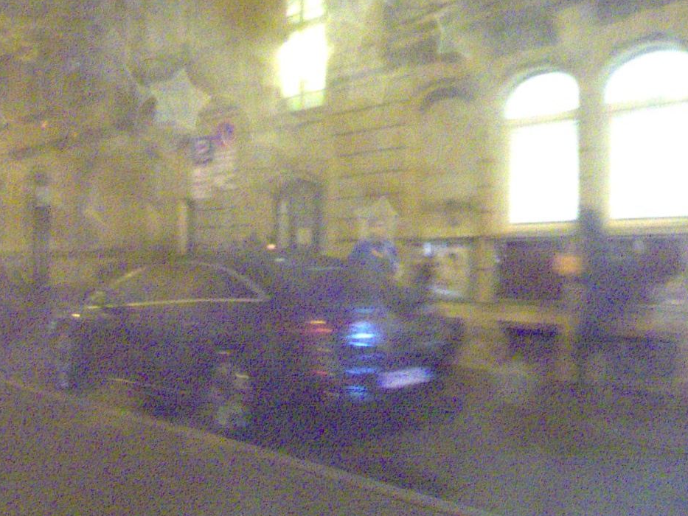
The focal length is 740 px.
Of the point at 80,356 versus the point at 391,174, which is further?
the point at 391,174

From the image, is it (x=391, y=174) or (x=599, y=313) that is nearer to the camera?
(x=599, y=313)

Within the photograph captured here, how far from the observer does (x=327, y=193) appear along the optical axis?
11.5m

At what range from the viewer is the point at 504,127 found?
9.10m

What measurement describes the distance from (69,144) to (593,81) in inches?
536

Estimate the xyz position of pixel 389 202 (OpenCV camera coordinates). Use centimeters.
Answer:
(66, -76, 1027)

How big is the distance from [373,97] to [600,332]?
4.99 m

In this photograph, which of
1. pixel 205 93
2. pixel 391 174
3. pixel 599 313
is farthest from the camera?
pixel 205 93

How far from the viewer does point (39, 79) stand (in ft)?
66.6

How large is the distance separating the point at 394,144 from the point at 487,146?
158 centimetres

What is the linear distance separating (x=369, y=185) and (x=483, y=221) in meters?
2.10

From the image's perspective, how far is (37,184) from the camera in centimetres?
2045

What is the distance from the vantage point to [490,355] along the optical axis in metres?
8.87

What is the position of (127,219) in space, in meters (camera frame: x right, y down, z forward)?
(-4.51, -0.79, 16.05)

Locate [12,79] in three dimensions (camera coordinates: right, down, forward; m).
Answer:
(-8.96, -4.74, 21.17)

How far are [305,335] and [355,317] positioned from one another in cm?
44

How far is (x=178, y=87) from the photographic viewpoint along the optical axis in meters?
13.9

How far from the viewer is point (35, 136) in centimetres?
1990

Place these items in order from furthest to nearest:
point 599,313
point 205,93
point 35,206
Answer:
point 35,206 → point 205,93 → point 599,313

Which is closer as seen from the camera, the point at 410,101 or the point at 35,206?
the point at 410,101

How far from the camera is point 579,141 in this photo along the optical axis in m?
8.14

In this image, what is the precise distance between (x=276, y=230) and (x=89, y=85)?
26.4ft

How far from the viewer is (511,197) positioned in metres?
9.14
